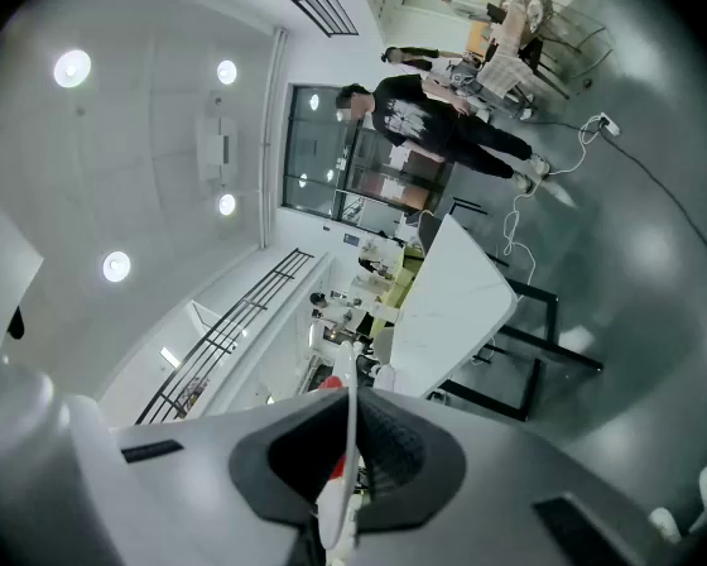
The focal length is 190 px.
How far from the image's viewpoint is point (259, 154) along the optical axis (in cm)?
444.3

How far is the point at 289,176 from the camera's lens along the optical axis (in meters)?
5.349

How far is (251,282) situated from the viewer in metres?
4.836

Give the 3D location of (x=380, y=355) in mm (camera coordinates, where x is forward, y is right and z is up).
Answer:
(1628, 245, -650)

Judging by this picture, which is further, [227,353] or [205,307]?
[205,307]

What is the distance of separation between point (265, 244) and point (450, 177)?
19.539 ft

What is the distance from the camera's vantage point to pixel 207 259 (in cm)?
455.4

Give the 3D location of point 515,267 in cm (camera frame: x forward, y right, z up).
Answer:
(122.0, 125.3, 13.8)

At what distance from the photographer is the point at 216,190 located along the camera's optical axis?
13.241 feet

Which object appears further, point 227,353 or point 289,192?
point 289,192

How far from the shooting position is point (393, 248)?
508.4 centimetres

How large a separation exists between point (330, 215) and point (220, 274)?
11.968 feet

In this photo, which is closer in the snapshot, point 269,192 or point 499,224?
point 499,224

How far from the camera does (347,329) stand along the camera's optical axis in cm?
298.9

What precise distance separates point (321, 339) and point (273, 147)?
6.751 m

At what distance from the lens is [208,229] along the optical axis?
428.3 cm

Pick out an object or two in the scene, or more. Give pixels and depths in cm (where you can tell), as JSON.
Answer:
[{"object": "plate", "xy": [351, 423]}, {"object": "table", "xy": [457, 303], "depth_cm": 48.5}]

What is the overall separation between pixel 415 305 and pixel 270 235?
21.314ft
